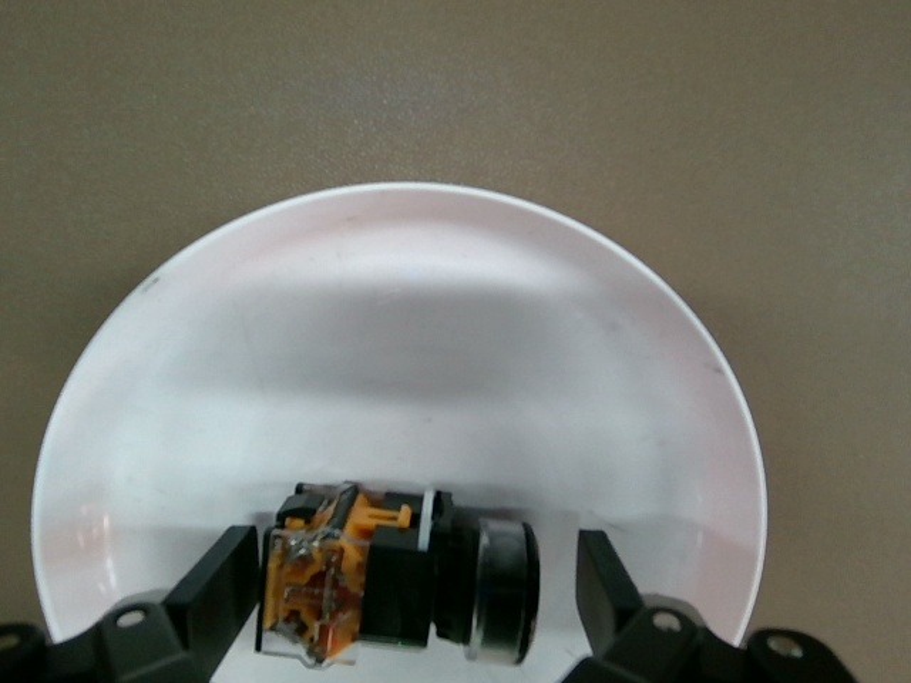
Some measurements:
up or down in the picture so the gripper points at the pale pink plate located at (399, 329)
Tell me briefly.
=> Up in the wrist-cam view.
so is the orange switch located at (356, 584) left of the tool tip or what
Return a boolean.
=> True
